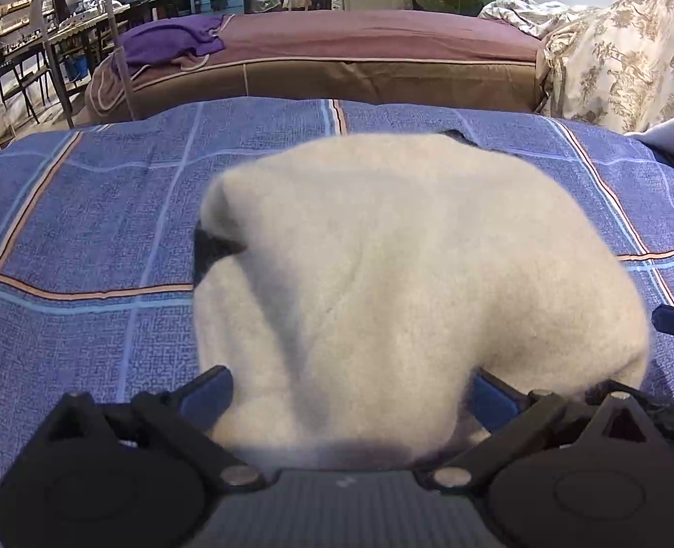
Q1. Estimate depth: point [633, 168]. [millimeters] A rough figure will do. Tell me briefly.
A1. The range from the camera to point [633, 168] is 359 mm.

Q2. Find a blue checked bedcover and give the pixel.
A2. [98, 223]

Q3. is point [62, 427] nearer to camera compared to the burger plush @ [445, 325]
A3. I can't answer that: there isn't a burger plush in the photo.

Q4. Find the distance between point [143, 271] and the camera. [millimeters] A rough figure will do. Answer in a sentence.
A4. The distance from the camera to point [143, 271] comes out to 252 mm.

